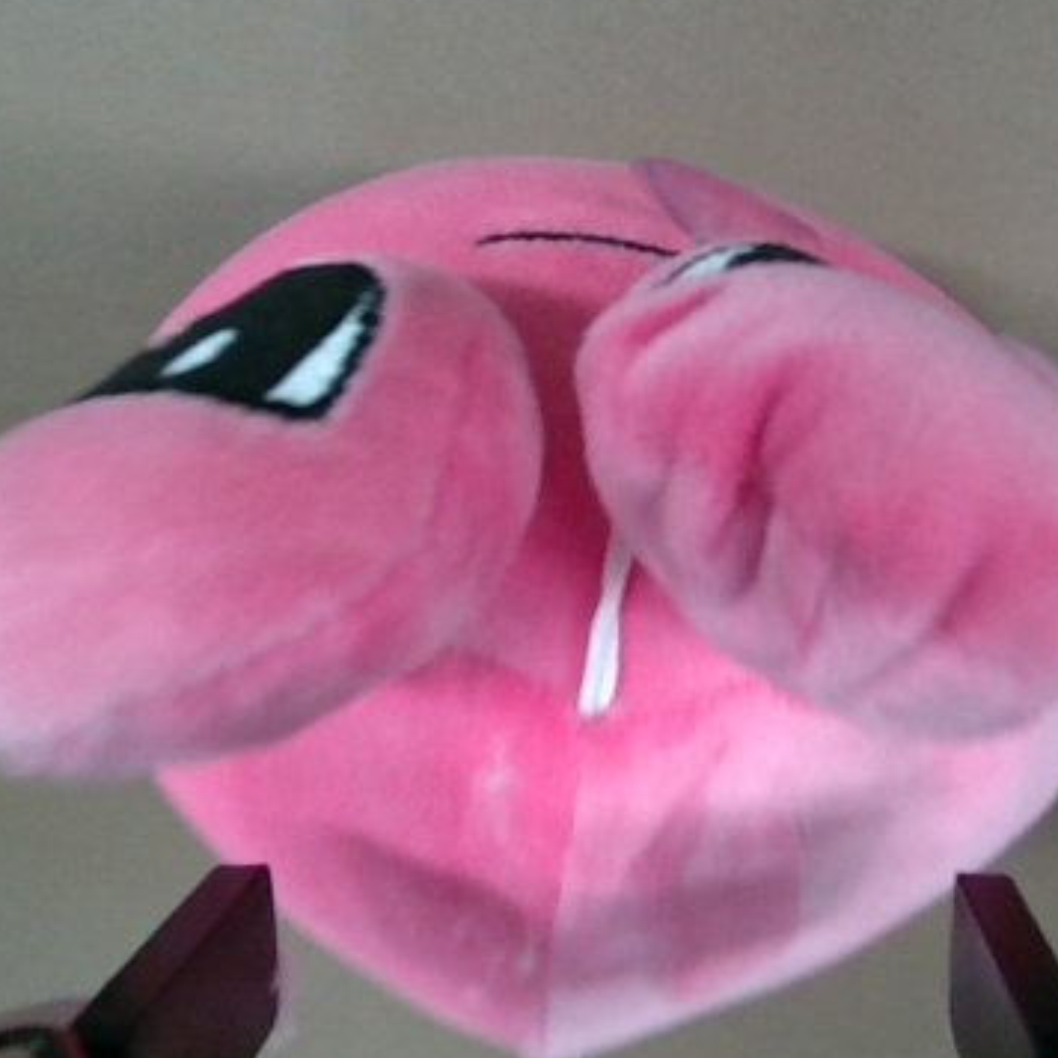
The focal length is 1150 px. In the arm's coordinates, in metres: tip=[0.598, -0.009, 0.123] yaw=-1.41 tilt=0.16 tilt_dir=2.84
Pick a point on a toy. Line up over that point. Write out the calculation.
Toy: pixel (548, 631)
Spot straight below the gripper: (627, 901)
Gap right in the picture: about -0.004 m
Gap up in the picture: about 0.051 m
Picture right, in the arm's axes = (cos(yaw), sin(yaw)) = (cos(-1.41), sin(-1.41)) = (0.160, -0.987)
Picture up, in the arm's axes = (-sin(yaw), cos(yaw)) = (0.987, 0.160)
Move = gap right * picture right + gap up * picture up = -0.004 * (0.160, -0.987) + 0.051 * (0.987, 0.160) = (0.050, 0.012) m
Goal = tip + move = (0.598, -0.009) + (0.050, 0.012) = (0.648, 0.003) m
Distance to move = sqrt(0.050^2 + 0.012^2) = 0.051 m
Lined up to begin with (within 0.02 m)? 0.051 >= 0.02, so no
